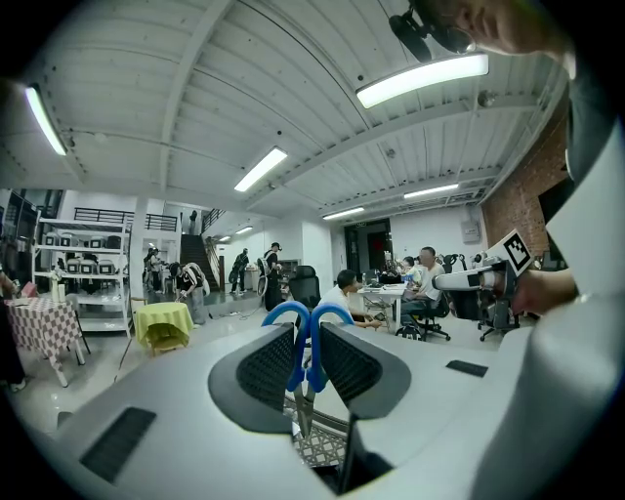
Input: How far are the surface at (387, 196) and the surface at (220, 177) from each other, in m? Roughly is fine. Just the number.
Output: 3.7
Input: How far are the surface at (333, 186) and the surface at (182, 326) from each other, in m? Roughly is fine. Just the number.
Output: 3.5
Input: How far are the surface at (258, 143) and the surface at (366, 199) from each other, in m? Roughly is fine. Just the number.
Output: 2.9
